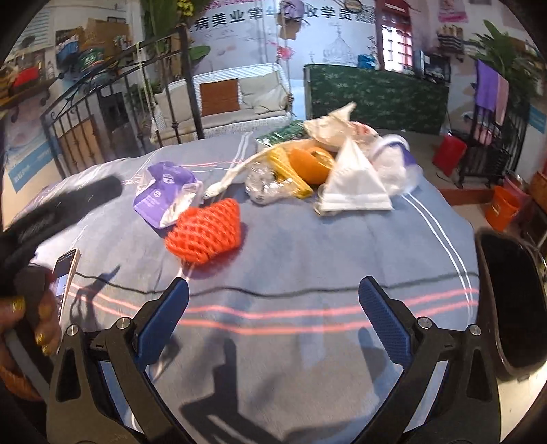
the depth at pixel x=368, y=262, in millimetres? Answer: 189 millimetres
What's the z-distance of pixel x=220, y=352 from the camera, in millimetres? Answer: 134 millimetres
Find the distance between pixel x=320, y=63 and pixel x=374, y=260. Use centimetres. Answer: 265.6 centimetres
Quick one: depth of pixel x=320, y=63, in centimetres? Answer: 195.1 centimetres
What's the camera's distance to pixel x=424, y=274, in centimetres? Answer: 16.2 centimetres
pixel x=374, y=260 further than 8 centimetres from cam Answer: yes
